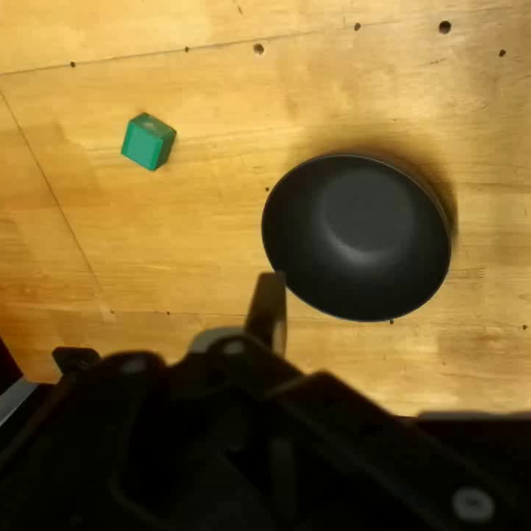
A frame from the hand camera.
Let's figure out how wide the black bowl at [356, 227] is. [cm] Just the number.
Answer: 17.2
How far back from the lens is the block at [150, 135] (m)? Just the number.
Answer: 0.517
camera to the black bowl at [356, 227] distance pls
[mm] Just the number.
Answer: 535
